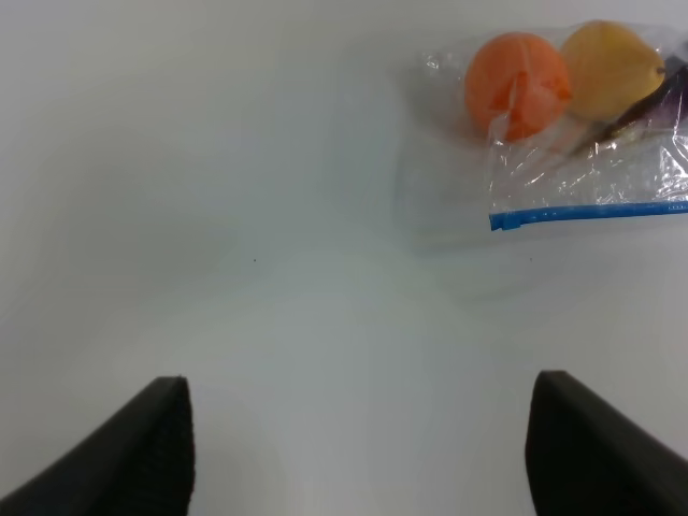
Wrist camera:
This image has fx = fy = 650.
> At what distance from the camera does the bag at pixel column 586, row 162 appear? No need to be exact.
0.50 m
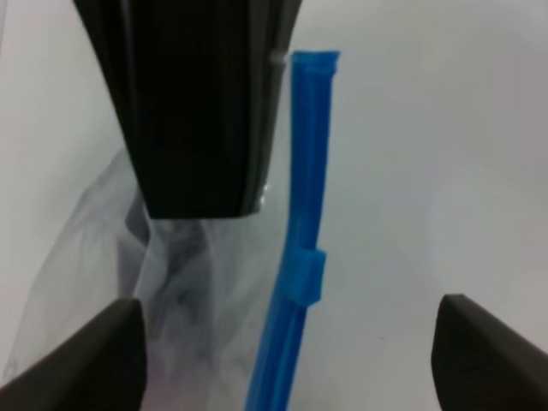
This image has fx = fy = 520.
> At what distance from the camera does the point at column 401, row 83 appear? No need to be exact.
0.16 m
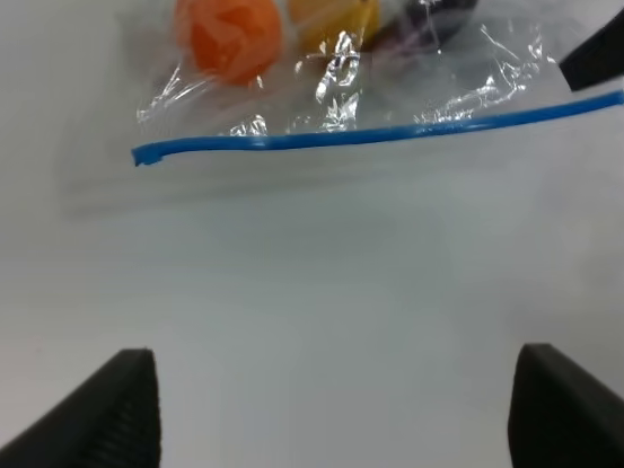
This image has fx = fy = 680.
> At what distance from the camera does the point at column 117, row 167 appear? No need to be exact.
0.45 m
